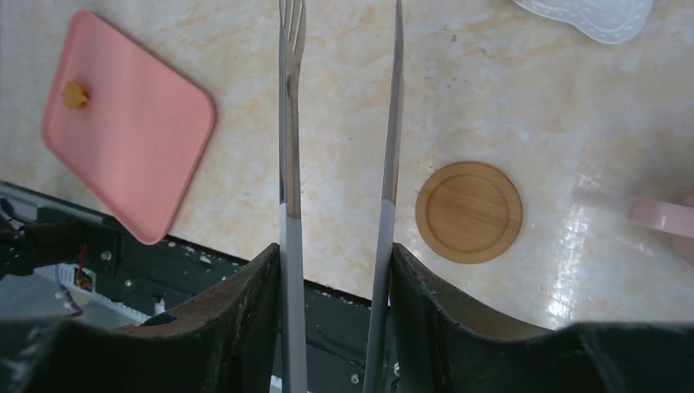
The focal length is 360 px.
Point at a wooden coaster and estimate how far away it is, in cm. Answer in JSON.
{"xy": [468, 214], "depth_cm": 31.1}
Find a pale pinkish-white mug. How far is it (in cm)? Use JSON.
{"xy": [661, 216], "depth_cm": 18.4}
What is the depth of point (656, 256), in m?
0.26
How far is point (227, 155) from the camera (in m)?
0.42
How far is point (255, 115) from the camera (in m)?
0.40
